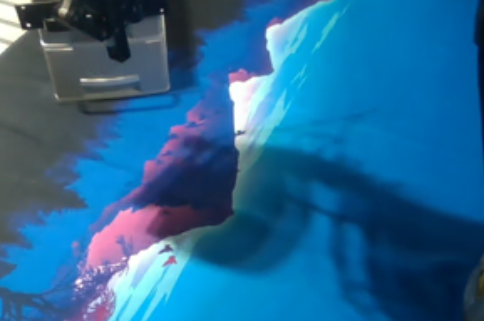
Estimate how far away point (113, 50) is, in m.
0.815
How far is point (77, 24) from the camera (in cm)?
74.7
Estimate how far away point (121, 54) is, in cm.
82.1
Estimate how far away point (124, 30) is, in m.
0.811
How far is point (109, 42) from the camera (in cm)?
80.5
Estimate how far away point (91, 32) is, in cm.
76.7
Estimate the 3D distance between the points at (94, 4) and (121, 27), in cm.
5.7
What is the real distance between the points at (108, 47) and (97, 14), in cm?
4.2
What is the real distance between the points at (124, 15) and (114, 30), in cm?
2.0
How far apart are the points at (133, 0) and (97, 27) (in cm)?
5.7
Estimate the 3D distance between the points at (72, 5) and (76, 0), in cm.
0.6
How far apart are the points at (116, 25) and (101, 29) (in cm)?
1.8
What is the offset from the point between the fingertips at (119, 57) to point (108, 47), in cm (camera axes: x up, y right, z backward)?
0.5, -0.9, 2.7
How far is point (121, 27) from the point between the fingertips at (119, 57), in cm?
3.8
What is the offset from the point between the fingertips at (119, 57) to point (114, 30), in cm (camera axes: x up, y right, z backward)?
1.9, 0.0, 4.3
